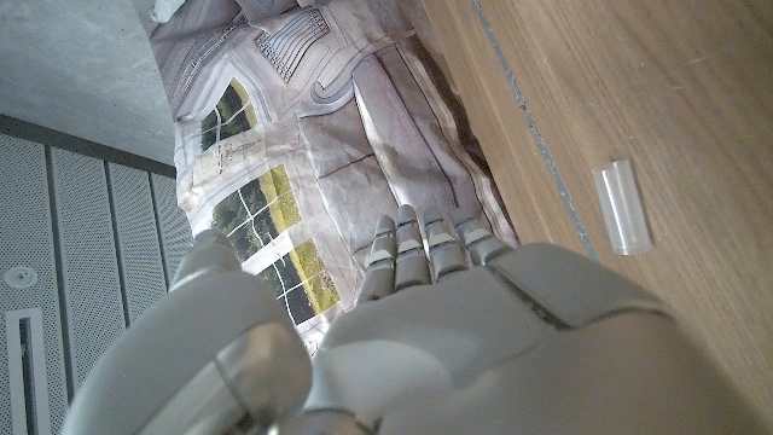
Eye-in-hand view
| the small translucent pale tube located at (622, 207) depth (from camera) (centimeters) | 19.7 |
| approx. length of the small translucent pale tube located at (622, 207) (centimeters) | 6.6 |
